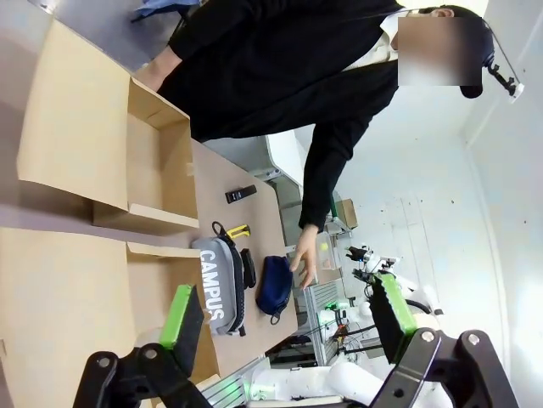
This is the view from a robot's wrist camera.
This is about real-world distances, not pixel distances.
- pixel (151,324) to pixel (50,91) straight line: 0.41 meters
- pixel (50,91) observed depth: 0.28 meters
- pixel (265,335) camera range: 0.89 meters
